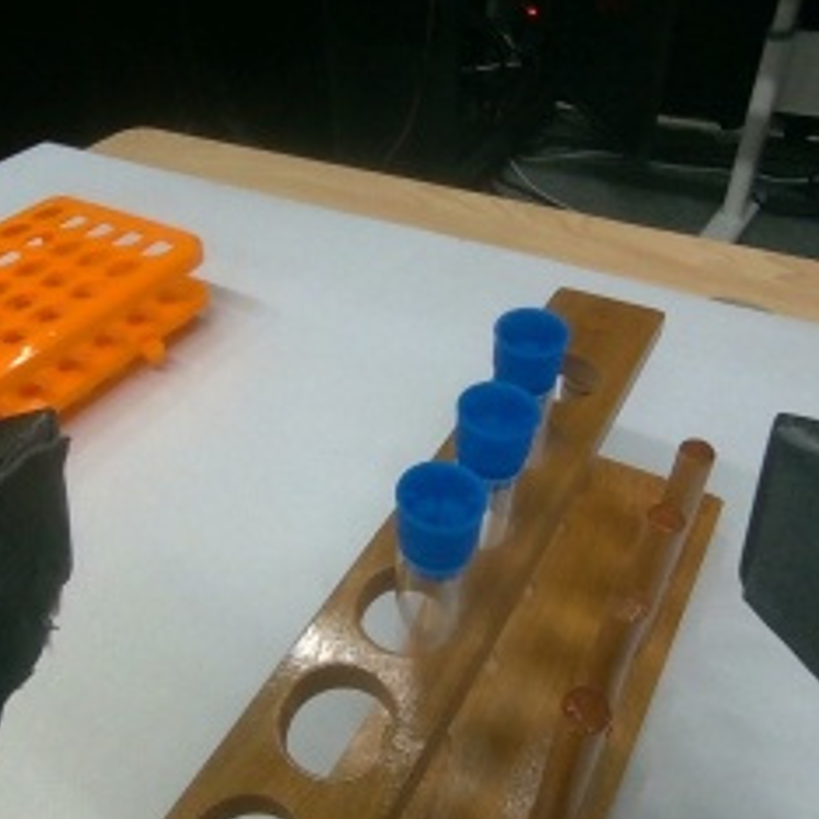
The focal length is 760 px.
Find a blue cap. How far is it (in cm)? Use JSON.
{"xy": [439, 488], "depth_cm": 14.0}
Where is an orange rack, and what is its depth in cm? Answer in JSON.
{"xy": [26, 313], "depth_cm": 34.6}
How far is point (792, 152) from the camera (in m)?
1.861
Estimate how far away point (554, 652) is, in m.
0.230
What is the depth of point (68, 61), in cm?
143.9
